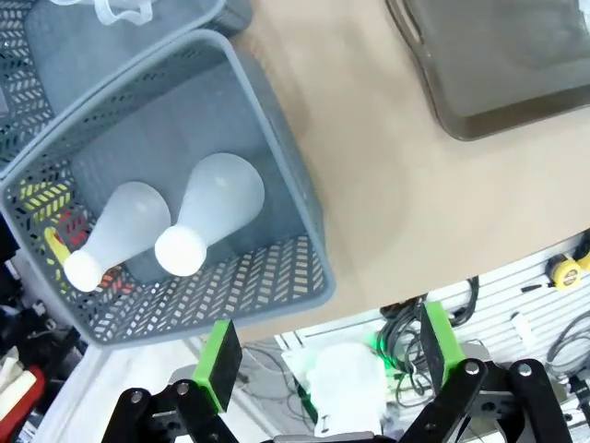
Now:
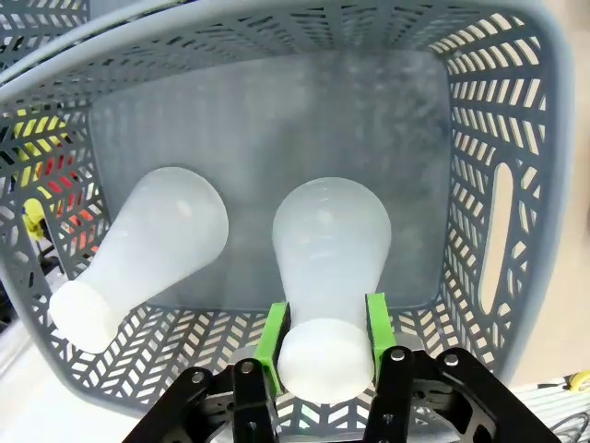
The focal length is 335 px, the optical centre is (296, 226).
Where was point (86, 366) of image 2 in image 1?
[104, 328]
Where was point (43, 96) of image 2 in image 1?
[40, 165]
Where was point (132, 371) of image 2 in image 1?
[132, 322]
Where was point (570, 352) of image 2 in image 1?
[495, 238]
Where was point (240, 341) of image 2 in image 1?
[197, 283]
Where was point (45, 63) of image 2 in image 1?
[35, 147]
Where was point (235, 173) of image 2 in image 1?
[162, 174]
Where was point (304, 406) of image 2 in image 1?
[229, 306]
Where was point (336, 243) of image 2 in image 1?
[203, 190]
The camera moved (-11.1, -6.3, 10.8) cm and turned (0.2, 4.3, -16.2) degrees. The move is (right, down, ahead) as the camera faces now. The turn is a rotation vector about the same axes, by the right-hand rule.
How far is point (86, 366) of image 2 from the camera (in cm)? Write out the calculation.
Match in image 1: (104, 328)
Lens distortion: too large to triangulate
Depth ≈ 22.1 cm
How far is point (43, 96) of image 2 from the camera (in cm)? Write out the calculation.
Match in image 1: (40, 165)
Lens distortion: too large to triangulate
Depth ≈ 14.7 cm
